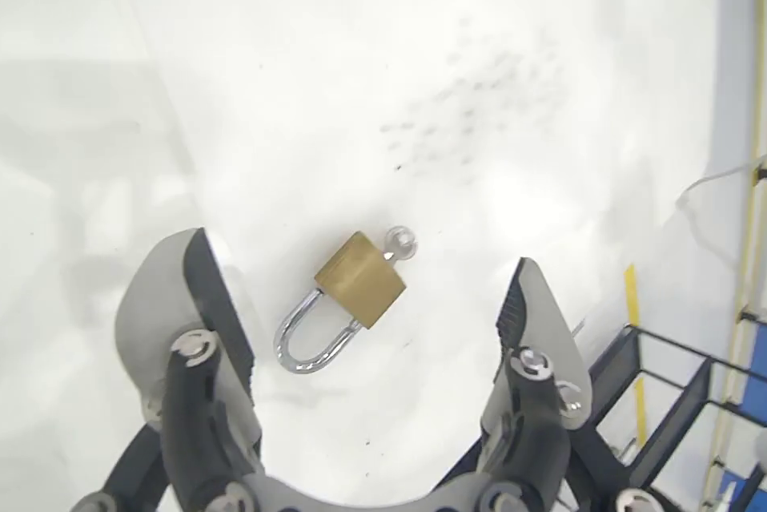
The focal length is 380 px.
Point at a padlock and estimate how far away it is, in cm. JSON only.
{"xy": [358, 278], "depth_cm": 18.4}
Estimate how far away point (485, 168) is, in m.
0.24
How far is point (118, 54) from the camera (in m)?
0.13
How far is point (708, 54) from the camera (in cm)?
36.7
